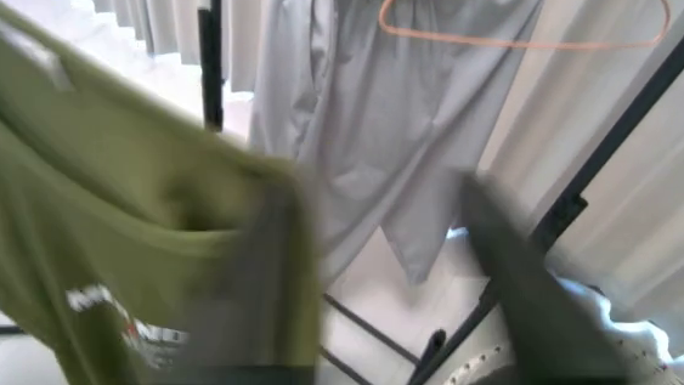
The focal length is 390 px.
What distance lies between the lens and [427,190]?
0.786 meters

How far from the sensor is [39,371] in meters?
0.900

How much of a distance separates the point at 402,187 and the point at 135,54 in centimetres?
178.1

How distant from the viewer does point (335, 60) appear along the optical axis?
51.9 cm

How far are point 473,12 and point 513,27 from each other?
78 mm

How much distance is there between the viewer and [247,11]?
1543 mm

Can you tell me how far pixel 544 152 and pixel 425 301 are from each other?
57.4cm

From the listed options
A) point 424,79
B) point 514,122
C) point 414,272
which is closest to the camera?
point 424,79

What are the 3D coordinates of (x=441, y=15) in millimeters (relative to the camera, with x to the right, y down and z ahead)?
(138, -245, 536)

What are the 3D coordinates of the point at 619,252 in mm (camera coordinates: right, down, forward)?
(872, 187, 1226)

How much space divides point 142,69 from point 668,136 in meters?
2.029

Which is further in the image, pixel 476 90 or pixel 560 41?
pixel 560 41

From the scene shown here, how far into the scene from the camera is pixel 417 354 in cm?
110.3

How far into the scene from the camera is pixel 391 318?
1170 millimetres

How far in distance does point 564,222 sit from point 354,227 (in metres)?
0.386

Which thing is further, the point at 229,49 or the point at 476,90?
the point at 229,49

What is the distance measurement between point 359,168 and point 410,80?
0.571 feet

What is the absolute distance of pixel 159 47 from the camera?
192.8 cm

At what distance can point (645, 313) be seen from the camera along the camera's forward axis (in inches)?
48.31

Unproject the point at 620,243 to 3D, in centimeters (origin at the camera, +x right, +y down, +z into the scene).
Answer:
(86.0, 15.8, 120.3)

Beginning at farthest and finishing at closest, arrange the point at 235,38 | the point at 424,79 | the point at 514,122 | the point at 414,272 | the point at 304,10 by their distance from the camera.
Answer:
the point at 235,38 > the point at 514,122 > the point at 414,272 > the point at 424,79 > the point at 304,10

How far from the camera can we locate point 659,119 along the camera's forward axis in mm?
963
